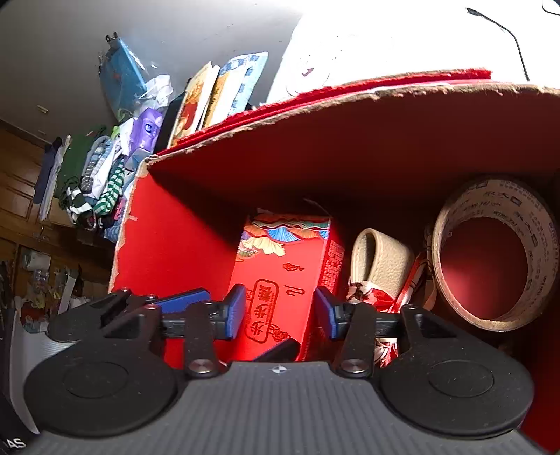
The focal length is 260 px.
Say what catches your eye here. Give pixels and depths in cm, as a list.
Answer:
- torn red carton [164,252]: 21.4 cm
- small red gift box [280,276]: 18.2 cm
- tape roll [490,259]: 13.9 cm

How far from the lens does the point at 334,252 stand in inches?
7.10

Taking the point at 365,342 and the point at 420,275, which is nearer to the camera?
the point at 365,342

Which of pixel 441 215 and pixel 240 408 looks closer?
pixel 240 408

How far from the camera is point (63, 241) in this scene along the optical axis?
1769mm

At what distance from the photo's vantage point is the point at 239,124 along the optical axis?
12.9 centimetres

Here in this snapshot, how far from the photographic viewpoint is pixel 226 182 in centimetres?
20.3

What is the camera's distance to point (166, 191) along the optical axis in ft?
0.703

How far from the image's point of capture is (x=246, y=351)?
0.581ft

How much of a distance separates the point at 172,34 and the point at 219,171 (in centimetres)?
56.2

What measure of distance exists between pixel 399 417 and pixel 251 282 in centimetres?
16.5

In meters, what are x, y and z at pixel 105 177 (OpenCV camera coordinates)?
(-0.455, -0.125, 0.556)

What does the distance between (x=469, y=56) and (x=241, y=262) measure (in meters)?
0.320

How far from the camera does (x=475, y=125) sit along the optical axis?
0.263 feet

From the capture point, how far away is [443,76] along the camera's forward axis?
0.233ft

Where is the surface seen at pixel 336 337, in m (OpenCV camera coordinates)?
(0.021, 0.043, 0.092)

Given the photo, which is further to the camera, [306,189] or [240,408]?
[306,189]

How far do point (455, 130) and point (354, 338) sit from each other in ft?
0.306
